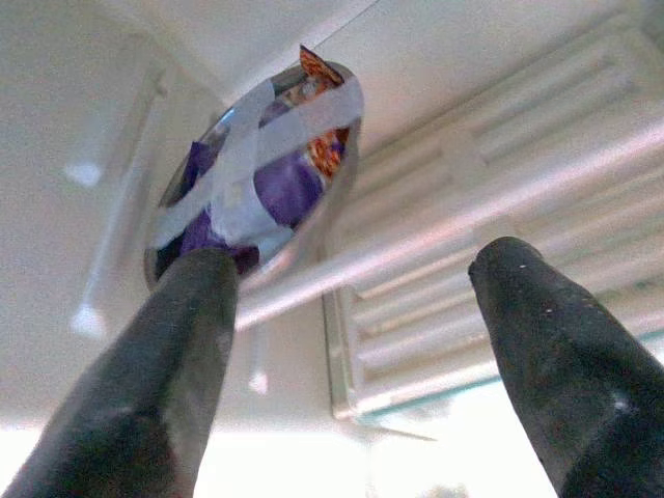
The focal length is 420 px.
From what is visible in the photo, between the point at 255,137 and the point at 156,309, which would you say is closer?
the point at 156,309

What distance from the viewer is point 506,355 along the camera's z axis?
0.083 metres

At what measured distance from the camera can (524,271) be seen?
0.083m

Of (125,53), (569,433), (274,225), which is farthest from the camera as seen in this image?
(125,53)

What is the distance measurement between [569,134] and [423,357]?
20.1 cm

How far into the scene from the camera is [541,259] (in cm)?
8.7

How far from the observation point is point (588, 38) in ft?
1.095

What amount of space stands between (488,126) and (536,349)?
1.091 ft

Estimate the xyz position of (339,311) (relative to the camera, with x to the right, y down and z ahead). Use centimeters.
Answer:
(0.7, 5.7, 36.1)

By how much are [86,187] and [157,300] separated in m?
0.208

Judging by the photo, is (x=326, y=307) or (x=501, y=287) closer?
(x=501, y=287)

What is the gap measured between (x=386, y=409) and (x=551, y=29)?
1.050ft

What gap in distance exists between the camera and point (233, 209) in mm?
193

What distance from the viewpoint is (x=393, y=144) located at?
16.44 inches

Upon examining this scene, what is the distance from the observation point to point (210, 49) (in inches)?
13.14

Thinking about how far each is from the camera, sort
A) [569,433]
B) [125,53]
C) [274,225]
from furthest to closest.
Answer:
1. [125,53]
2. [274,225]
3. [569,433]

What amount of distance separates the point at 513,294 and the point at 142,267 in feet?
0.728

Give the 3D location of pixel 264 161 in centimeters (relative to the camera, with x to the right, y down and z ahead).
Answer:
(-3.1, -3.9, 19.4)

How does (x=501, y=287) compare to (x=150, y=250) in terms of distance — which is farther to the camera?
(x=150, y=250)

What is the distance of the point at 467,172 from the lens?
354mm

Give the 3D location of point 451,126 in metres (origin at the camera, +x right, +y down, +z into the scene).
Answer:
(0.111, -0.110, 0.385)

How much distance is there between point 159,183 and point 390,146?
229 mm

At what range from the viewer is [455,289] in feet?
1.011
